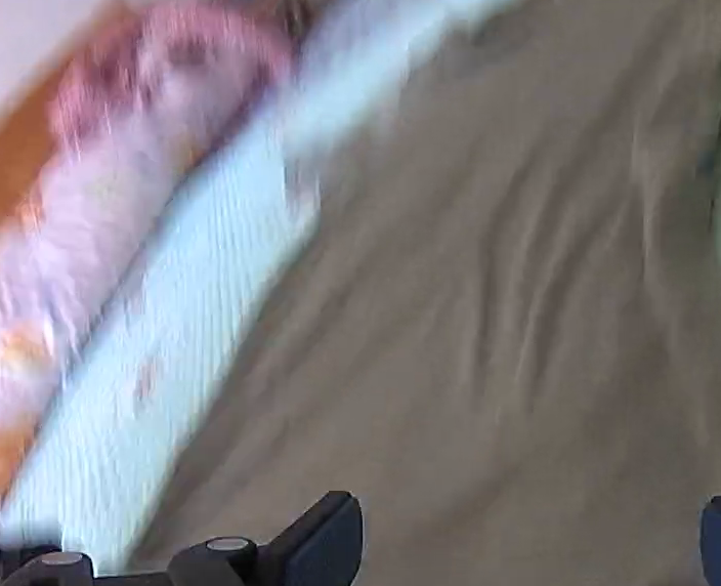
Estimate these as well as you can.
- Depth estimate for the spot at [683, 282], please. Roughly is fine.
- Roughly 0.29 metres.
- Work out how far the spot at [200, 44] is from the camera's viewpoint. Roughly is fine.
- 1.68 metres.
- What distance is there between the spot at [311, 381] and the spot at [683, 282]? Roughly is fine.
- Estimated: 0.28 metres.
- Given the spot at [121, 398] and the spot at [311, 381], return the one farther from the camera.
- That's the spot at [121, 398].
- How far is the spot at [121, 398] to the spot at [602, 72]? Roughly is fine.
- I'd say 0.78 metres.
